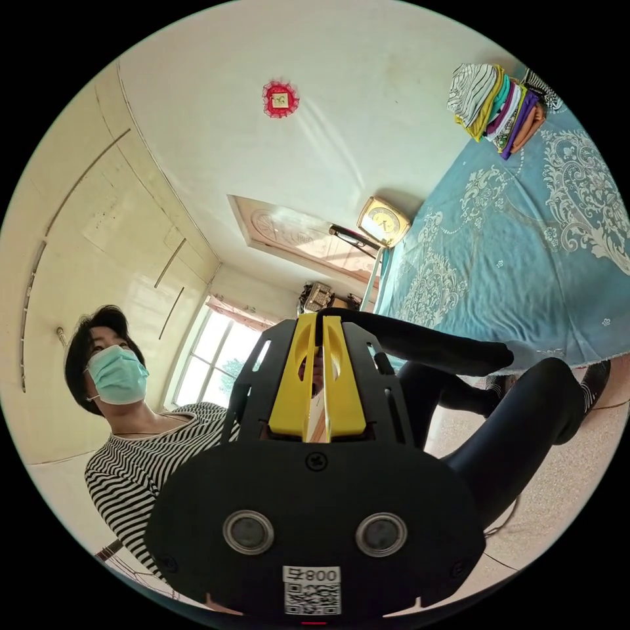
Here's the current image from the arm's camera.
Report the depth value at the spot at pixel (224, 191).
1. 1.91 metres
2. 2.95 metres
1
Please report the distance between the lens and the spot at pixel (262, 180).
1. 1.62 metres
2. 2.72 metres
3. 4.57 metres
1
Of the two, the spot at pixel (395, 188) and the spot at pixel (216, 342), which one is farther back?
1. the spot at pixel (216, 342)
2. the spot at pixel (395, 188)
1
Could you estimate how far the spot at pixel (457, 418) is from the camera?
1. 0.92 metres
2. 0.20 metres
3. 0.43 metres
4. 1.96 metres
1
